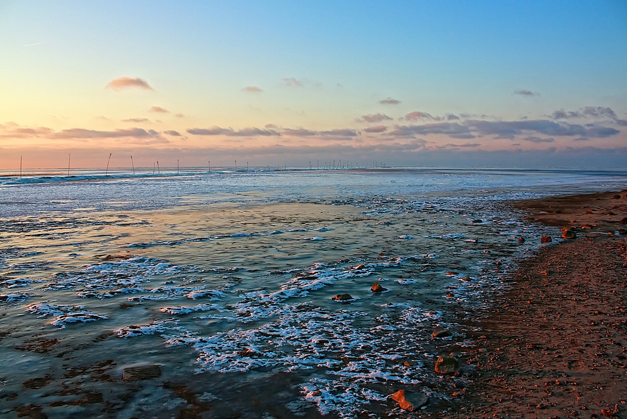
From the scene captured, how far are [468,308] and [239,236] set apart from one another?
943 centimetres

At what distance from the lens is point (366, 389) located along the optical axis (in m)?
4.58

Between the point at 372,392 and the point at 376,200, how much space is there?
2665cm

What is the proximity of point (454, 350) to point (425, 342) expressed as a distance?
415 millimetres

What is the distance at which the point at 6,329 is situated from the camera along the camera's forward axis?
616 cm

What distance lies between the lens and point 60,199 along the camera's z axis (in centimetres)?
3088

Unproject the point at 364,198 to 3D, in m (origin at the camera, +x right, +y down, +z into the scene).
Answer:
(4.02, -0.85, 32.71)

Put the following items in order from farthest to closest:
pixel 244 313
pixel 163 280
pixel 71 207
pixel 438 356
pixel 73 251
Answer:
1. pixel 71 207
2. pixel 73 251
3. pixel 163 280
4. pixel 244 313
5. pixel 438 356

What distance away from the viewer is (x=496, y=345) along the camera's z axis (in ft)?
18.4

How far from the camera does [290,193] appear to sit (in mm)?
39283

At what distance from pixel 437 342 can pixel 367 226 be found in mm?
11676

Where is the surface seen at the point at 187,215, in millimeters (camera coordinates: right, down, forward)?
(-6408, 320, 20968)

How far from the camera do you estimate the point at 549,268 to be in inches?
392

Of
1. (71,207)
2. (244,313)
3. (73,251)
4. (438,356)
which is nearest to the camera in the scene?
(438,356)

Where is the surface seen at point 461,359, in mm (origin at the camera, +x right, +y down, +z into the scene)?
(1870, 1896, 5226)

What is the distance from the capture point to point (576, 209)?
22.8 m

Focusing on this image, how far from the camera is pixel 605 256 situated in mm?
11028

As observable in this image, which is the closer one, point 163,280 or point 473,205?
point 163,280

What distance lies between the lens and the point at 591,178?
252 feet

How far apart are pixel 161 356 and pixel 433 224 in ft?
47.7

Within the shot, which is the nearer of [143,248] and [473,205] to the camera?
[143,248]

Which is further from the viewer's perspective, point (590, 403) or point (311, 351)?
point (311, 351)

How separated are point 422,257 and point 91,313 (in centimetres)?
807
